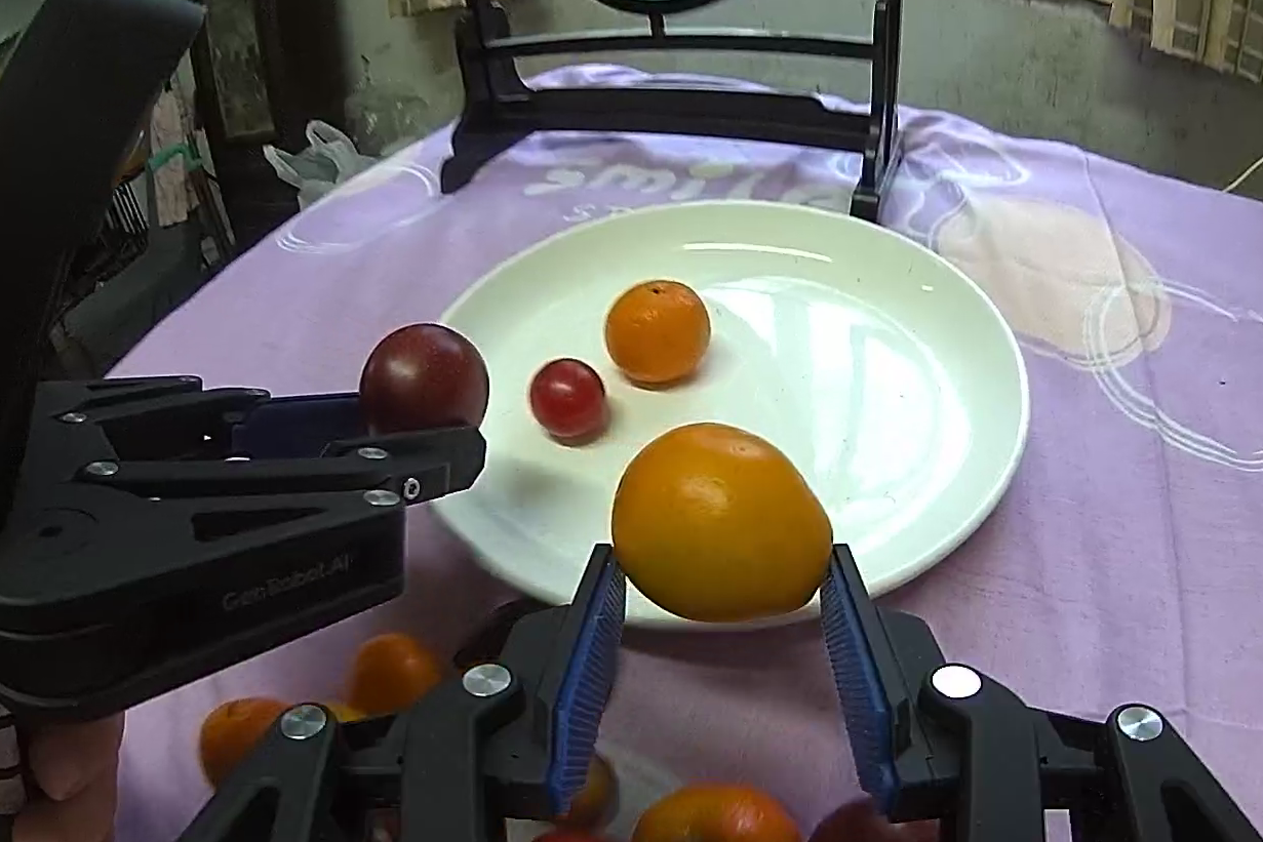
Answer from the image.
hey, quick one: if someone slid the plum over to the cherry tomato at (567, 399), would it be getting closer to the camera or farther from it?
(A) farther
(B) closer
A
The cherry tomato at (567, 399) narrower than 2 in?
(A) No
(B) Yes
B
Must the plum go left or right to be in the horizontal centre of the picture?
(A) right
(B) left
A
